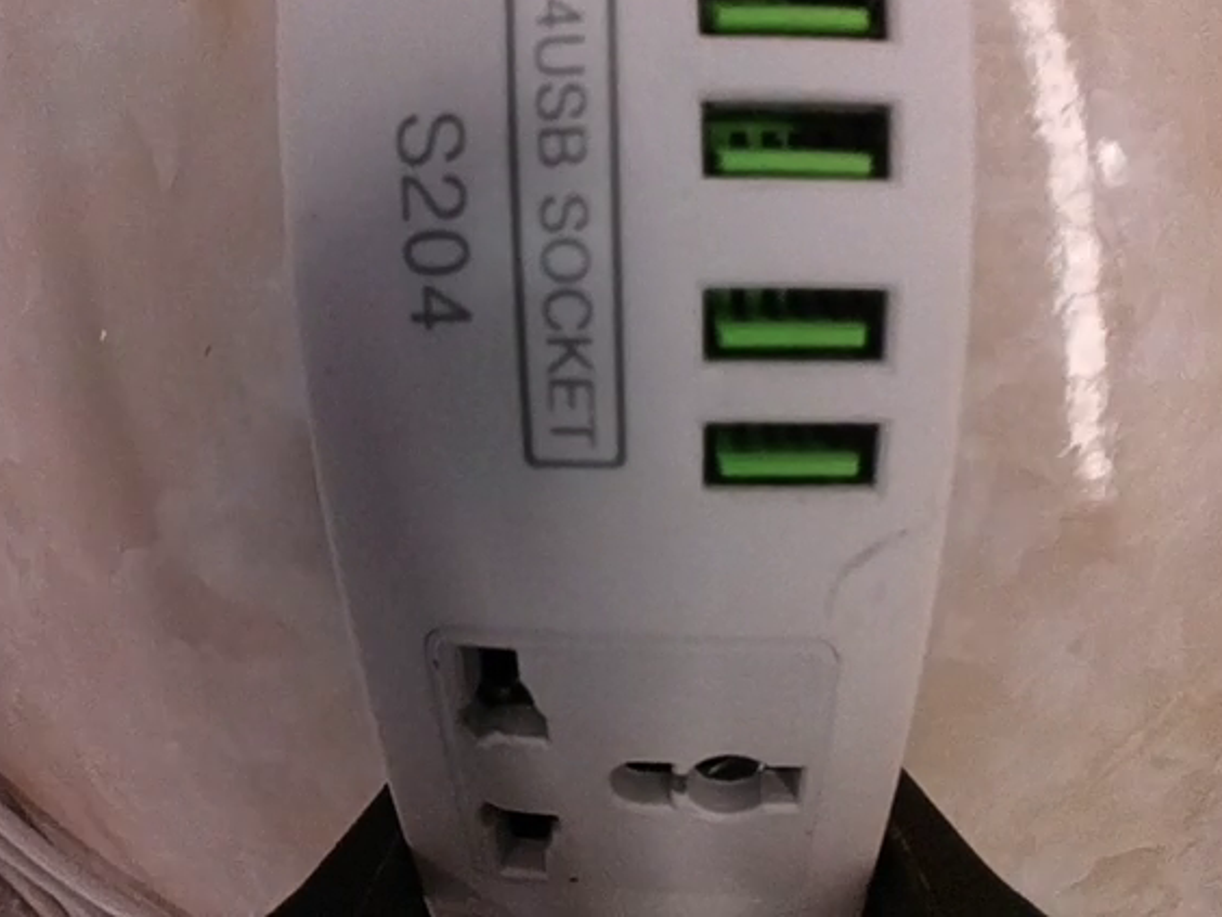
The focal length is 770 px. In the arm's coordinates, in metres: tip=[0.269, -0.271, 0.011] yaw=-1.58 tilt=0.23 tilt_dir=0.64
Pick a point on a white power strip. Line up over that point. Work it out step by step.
White power strip: at (631, 137)
Going straight down, the gripper lands at: (645, 749)
Gap right in the picture ≈ 0.005 m
Gap up in the picture ≈ 0.078 m
Picture right, in the arm's axes = (cos(yaw), sin(yaw)) = (cos(-1.58), sin(-1.58)) = (-0.009, -1.000)
Picture up, in the arm's axes = (-sin(yaw), cos(yaw)) = (1.000, -0.009)
Move = gap right · picture right + gap up · picture up = 0.005 · (-0.009, -1.000) + 0.078 · (1.000, -0.009) = (0.078, -0.006) m
Target = tip + move = (0.269, -0.271) + (0.078, -0.006) = (0.347, -0.277) m
Distance to move = √(0.078² + (-0.006)²) = 0.078 m
Lined up to begin with (within 0.02 m)? 0.078 ≥ 0.02, so no
